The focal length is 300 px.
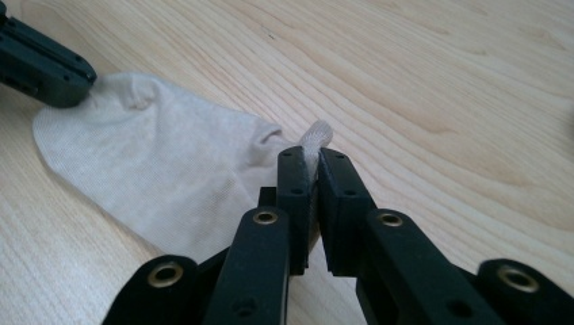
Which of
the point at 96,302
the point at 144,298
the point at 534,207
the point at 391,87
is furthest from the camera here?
the point at 391,87

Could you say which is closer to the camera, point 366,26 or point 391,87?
point 391,87

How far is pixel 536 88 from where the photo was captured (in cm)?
21.2

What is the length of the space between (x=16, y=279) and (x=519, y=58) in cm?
33.8

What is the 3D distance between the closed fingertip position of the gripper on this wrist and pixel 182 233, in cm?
5.5

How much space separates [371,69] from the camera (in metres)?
0.205

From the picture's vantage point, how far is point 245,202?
12.8 cm

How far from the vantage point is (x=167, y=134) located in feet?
0.501

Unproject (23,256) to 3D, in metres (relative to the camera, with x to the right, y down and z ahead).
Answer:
(-0.109, 0.039, 0.121)

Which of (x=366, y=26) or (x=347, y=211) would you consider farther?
(x=366, y=26)

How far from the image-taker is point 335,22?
23.2cm

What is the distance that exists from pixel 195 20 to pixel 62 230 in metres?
0.163

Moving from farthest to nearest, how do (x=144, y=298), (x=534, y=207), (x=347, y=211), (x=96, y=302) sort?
(x=534, y=207), (x=96, y=302), (x=347, y=211), (x=144, y=298)

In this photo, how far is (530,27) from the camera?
25.6 centimetres

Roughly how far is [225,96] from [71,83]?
3.05 inches

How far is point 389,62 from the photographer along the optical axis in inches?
8.31

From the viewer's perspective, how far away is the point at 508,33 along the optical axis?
0.816 ft

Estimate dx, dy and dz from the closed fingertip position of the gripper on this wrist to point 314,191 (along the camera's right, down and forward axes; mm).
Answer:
(0, 3, -16)

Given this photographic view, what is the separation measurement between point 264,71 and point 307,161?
0.109 m

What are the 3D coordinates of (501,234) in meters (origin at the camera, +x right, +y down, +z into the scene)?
(0.108, 0.037, 0.147)

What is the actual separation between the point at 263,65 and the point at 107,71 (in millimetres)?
97

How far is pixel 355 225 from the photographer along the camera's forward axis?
0.075m

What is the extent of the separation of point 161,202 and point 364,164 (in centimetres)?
10.5

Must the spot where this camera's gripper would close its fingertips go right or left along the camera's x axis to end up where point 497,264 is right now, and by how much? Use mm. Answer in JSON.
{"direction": "right", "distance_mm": 33}

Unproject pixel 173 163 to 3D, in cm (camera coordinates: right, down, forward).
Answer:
(-5.6, 0.0, 14.6)

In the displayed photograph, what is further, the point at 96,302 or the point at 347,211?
the point at 96,302

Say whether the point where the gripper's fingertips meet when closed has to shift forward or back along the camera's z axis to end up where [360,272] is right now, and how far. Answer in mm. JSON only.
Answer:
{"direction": "back", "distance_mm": 37}
